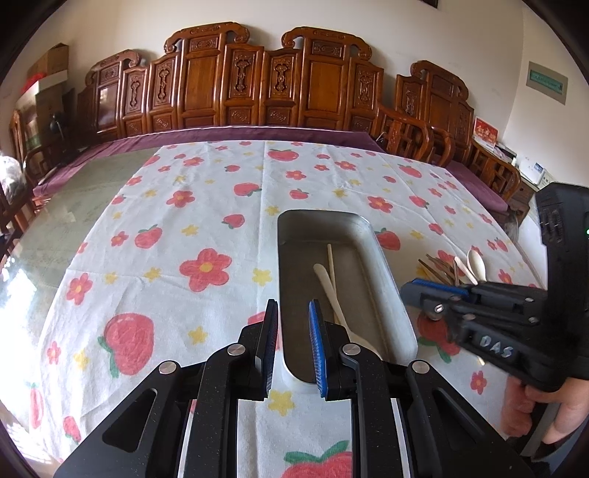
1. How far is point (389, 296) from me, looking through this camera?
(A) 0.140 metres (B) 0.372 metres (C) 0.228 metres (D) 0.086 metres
(C) 0.228 metres
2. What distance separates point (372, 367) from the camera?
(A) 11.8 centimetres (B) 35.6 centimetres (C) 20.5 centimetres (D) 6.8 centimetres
(D) 6.8 centimetres
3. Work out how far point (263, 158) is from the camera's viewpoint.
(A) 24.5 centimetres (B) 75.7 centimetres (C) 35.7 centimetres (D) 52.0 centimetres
(D) 52.0 centimetres
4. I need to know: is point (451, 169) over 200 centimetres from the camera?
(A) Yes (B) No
(B) No
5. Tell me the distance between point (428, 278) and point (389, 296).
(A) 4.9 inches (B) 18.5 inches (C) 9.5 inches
(A) 4.9 inches
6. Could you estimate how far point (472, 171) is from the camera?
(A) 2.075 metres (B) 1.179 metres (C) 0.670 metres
(B) 1.179 metres
